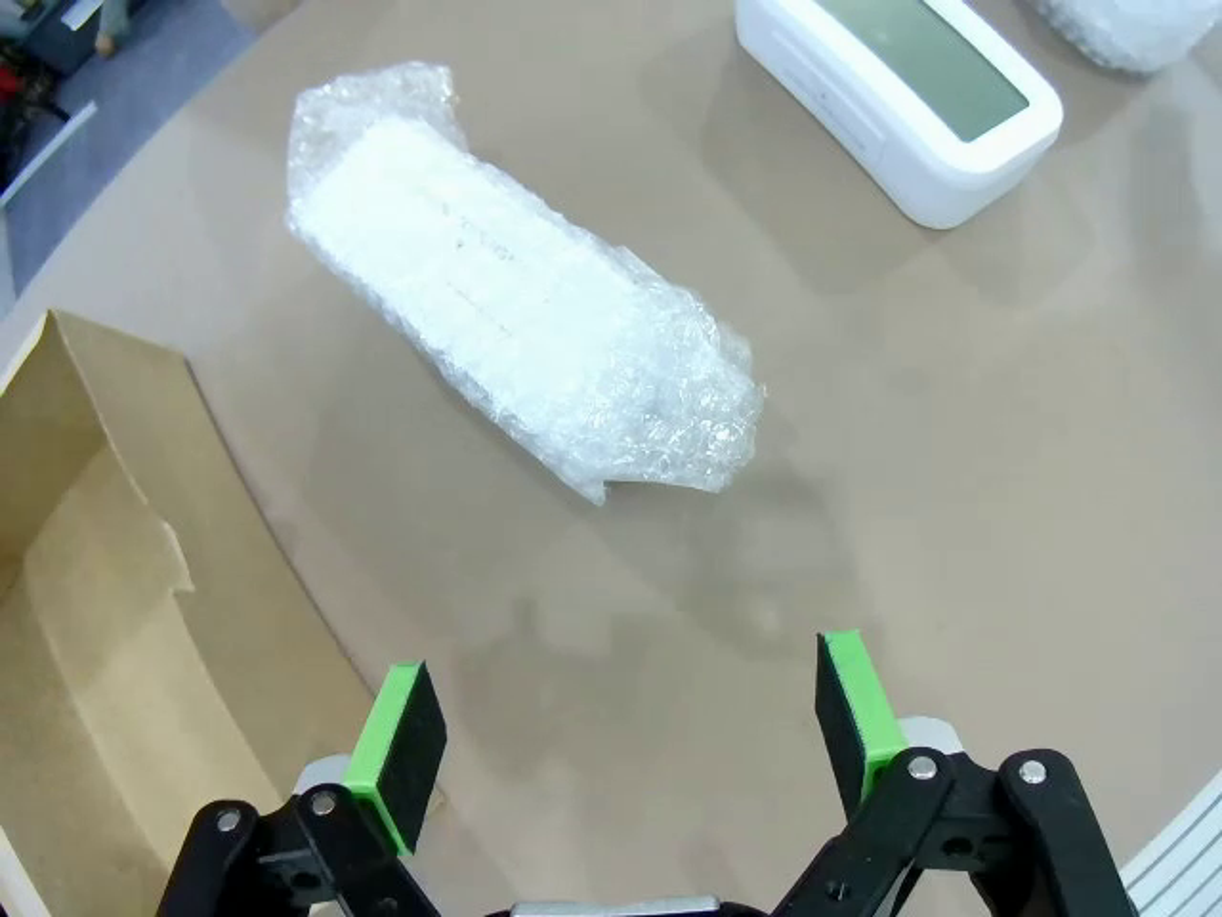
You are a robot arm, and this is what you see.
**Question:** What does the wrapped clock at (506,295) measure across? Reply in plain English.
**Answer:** To grasp the wrapped clock at (506,295), the gripper must open about 2.2 in.

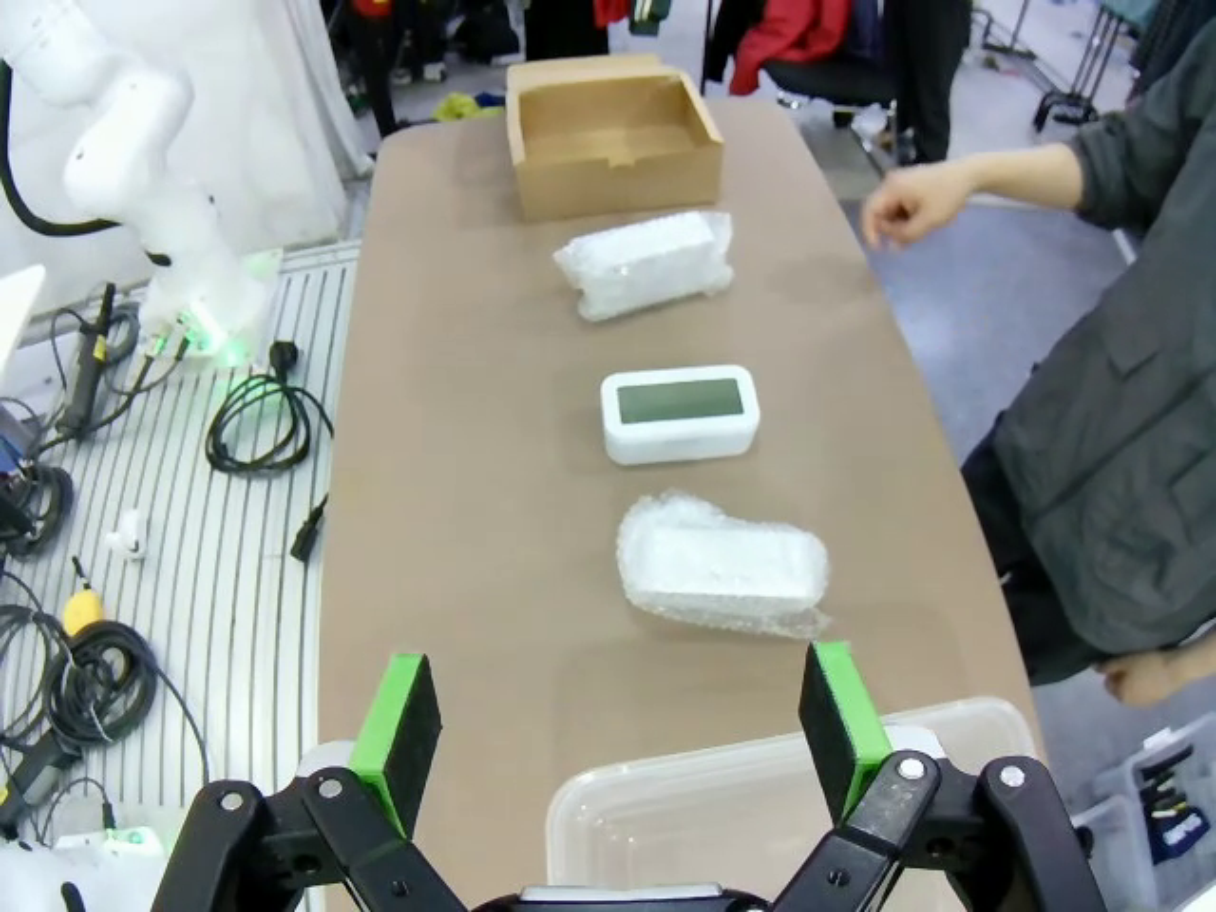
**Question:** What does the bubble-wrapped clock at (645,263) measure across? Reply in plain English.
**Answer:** To grasp the bubble-wrapped clock at (645,263), the gripper must open about 3.3 in.

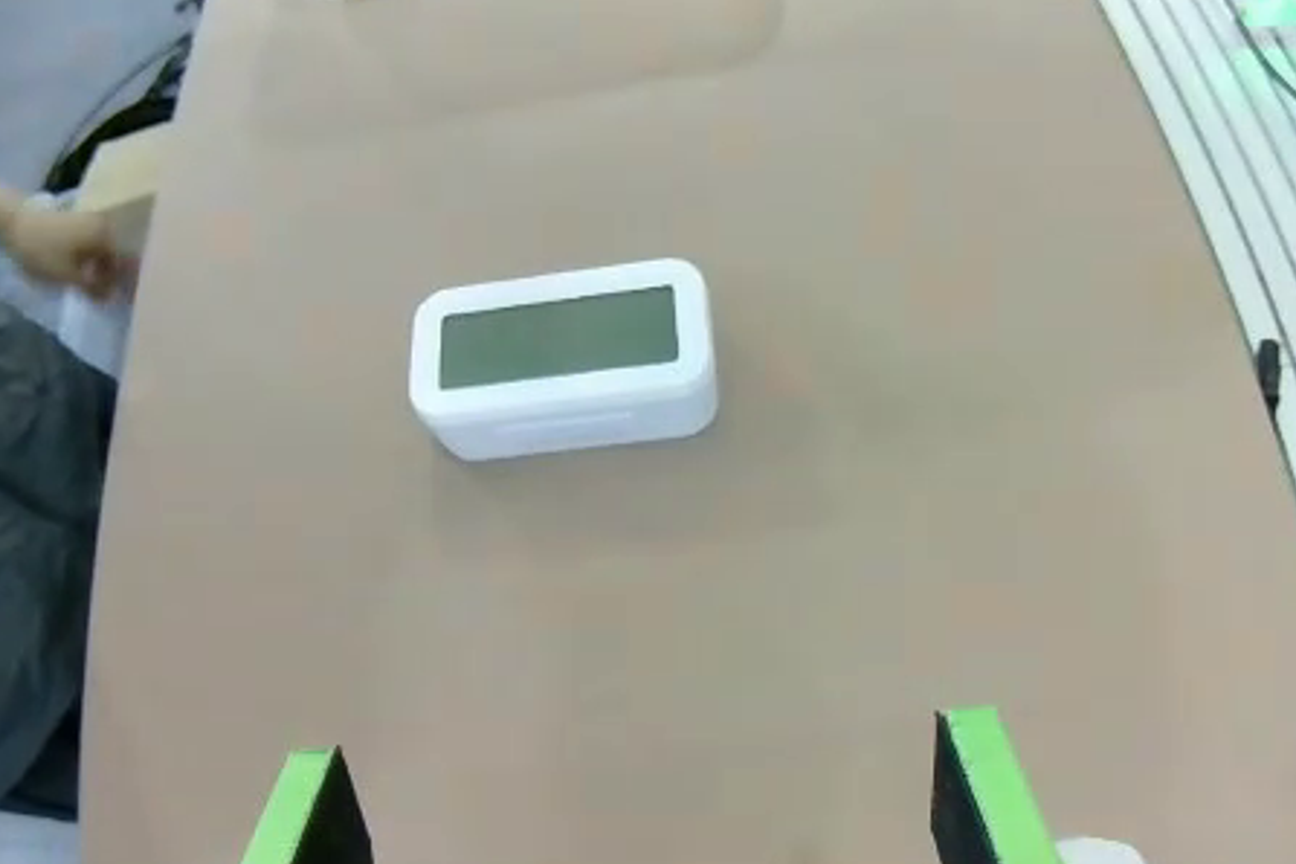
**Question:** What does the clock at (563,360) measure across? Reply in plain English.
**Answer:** To grasp the clock at (563,360), the gripper must open about 3.2 in.

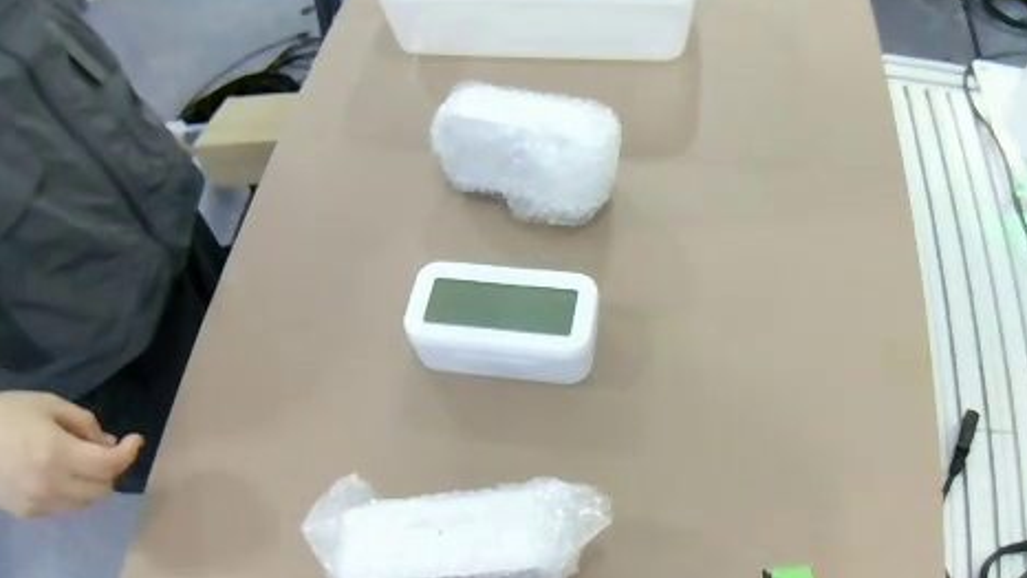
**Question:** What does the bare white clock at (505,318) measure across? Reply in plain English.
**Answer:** To grasp the bare white clock at (505,318), the gripper must open about 3.1 in.

